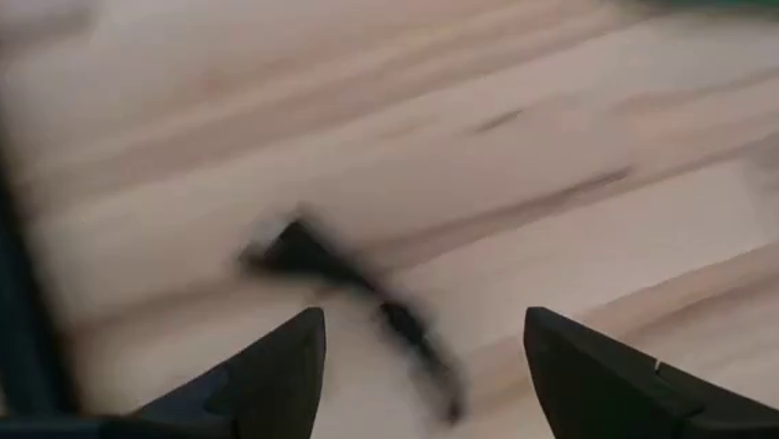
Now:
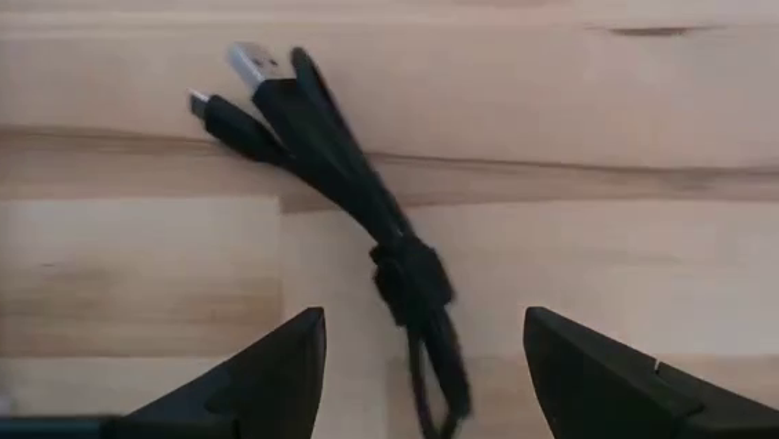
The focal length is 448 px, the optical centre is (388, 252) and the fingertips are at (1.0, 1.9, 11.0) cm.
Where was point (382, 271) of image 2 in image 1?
[395, 318]
